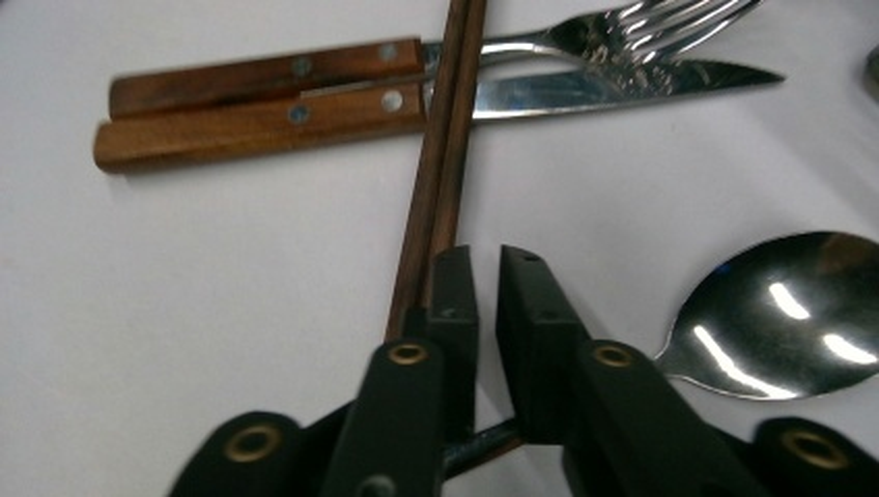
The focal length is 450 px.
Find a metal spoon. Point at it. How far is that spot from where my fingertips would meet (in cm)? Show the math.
Where the fingertips would meet: pixel (474, 283), depth ~ 11.2 cm
Metal spoon: pixel (774, 338), depth ~ 10.2 cm
Ahead = object depth - fingertip depth = 10.2 - 11.2 = -1.0 cm
Right of the fingertips ~ 6.8 cm
Down from the fingertips ~ 1.2 cm
Straight-line distance = sqrt(ahead**2 + right**2 + down**2) = sqrt((-1.0)**2 + 6.8**2 + 1.2**2) = 7.0 cm
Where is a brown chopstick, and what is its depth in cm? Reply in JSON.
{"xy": [463, 23], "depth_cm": 14.0}
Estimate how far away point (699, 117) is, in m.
0.133
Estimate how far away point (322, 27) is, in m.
0.152
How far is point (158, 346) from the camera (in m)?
0.120
